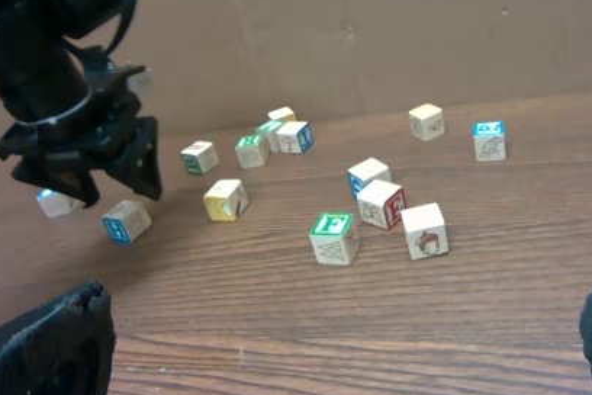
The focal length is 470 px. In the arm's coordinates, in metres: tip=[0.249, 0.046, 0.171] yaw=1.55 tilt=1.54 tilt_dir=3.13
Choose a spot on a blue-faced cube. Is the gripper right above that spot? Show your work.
Blue-faced cube: pixel (486, 129)
Where the gripper would land: below the image
Error right in the image ~ 0.099 m
Error up in the image ~ 0.363 m
Image right, in the arm's axes = (cos(yaw), sin(yaw)) = (cos(1.55), sin(1.55)) = (0.021, 1.000)
Image up, in the arm's axes = (-sin(yaw), cos(yaw)) = (-1.000, 0.021)
Move = error right * image right + error up * image up = 0.099 * (0.021, 1.000) + 0.363 * (-1.000, 0.021) = (-0.361, 0.107) m
Goal = tip + move = (0.249, 0.046) + (-0.361, 0.107) = (-0.112, 0.153) m
Length of the move = sqrt((-0.361)**2 + 0.107**2) = 0.377 m
Lined up (within 0.02 m)? 0.377 >= 0.02, so no
